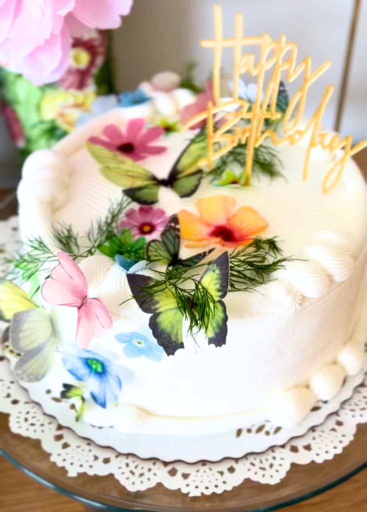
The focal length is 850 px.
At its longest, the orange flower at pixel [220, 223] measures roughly 56 mm.
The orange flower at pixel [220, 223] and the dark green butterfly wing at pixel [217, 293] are 96 mm apart.
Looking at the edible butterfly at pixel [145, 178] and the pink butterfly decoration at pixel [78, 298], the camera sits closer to the pink butterfly decoration.
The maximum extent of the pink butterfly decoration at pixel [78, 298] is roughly 51 mm.
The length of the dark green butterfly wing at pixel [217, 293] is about 50 mm.
